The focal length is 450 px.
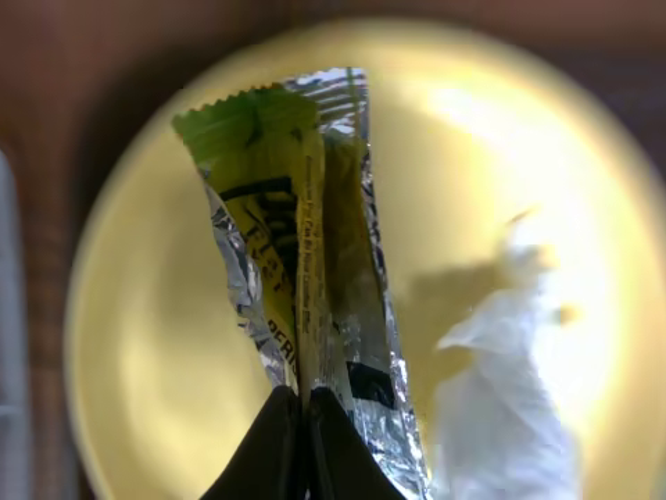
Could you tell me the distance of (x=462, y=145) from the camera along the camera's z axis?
0.160m

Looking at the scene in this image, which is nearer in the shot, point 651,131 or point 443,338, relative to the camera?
point 443,338

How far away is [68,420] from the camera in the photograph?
13.7cm

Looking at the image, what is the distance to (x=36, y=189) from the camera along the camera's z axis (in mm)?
139

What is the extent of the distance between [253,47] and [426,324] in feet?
0.373

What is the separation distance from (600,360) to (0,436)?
0.643 ft

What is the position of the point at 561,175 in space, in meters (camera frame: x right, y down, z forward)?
(0.076, -0.025, 0.156)

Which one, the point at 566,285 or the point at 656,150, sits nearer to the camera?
the point at 566,285

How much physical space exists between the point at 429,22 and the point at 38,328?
173 mm

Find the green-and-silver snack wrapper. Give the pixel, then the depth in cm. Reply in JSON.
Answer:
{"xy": [294, 238], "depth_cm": 9.3}

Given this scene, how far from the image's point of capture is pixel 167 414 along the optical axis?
0.136 m

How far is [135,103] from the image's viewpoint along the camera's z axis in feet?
0.483

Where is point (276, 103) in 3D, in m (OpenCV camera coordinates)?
(-0.012, -0.030, 0.092)

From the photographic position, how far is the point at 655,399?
150 millimetres

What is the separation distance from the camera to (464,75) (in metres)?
0.150

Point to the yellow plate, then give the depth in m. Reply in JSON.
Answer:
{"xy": [157, 320], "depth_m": 0.136}

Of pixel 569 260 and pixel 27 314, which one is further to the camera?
pixel 569 260

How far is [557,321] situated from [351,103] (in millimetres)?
113

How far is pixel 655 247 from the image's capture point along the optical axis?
0.150 meters
